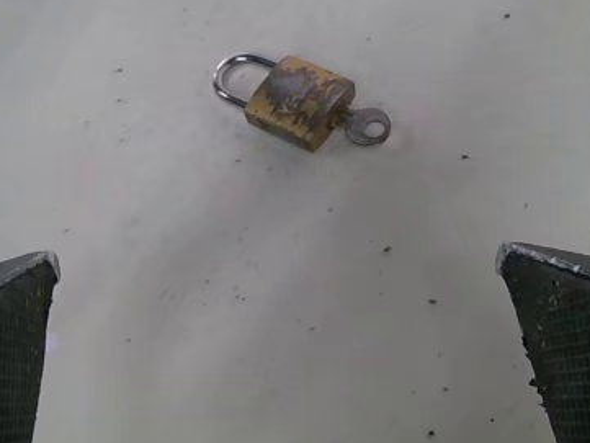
- Work out how far the key is from the camera's viewpoint. If it isn't there, say "can't see it".
- around 16.8 cm
- Does the photo show a brass padlock? (yes/no)
- yes
- Please report the distance between the lens and the spot at (347, 236).
- around 15.5 cm
- In terms of distance to the camera, which is greater: the spot at (257, 427) or the spot at (357, 187)?
- the spot at (357, 187)
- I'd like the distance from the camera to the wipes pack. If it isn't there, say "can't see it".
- can't see it
